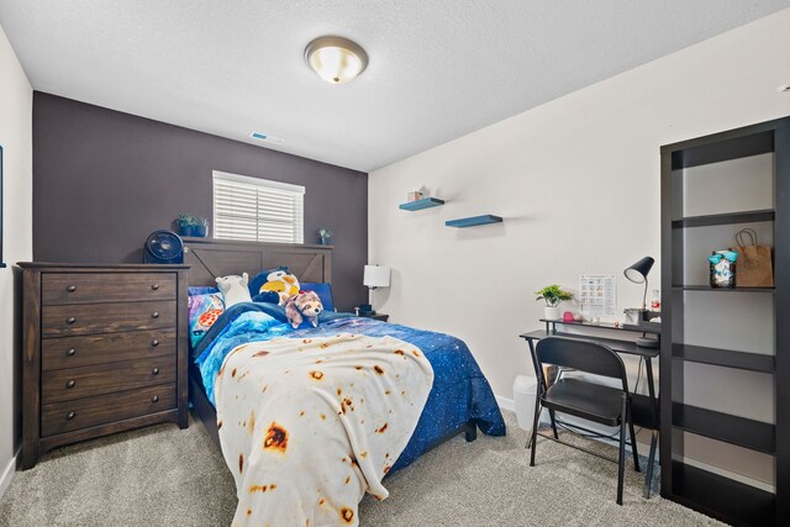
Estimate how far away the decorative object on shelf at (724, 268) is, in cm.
178.3
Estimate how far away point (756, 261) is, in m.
1.777
